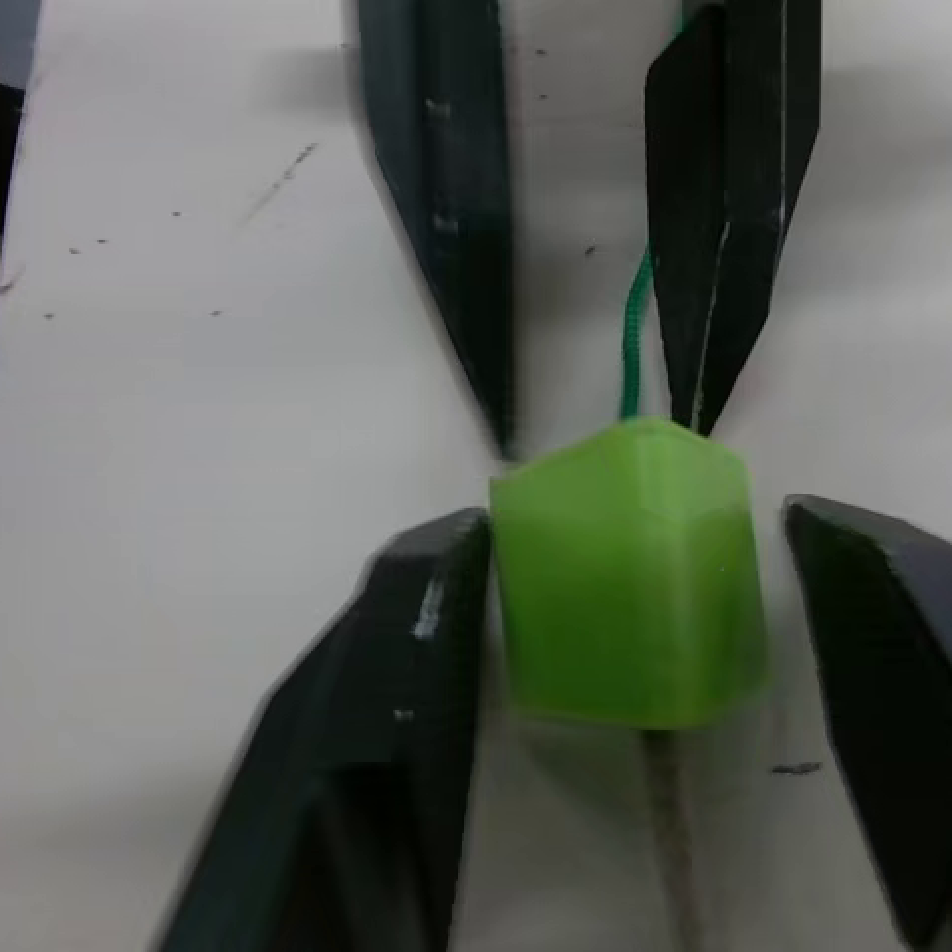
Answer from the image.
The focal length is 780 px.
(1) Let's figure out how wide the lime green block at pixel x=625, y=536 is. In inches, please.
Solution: 1.1 inches
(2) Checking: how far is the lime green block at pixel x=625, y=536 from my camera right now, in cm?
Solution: 8.0 centimetres
